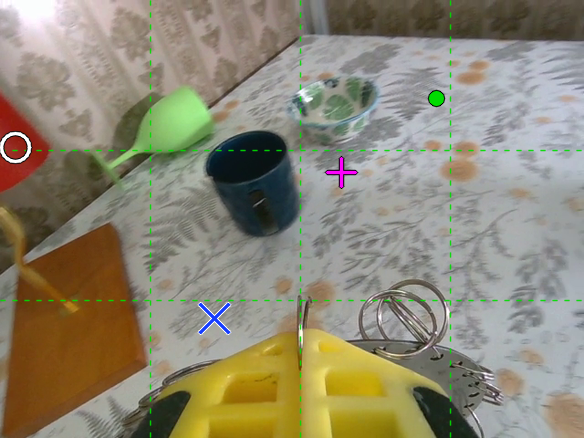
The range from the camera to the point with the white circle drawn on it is 0.286 m.
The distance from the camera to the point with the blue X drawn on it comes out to 0.343 m.
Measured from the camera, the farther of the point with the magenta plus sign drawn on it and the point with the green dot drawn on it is the point with the green dot drawn on it.
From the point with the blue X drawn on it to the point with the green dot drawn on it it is 0.430 m.
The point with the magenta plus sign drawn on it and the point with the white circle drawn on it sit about 0.329 m from each other.
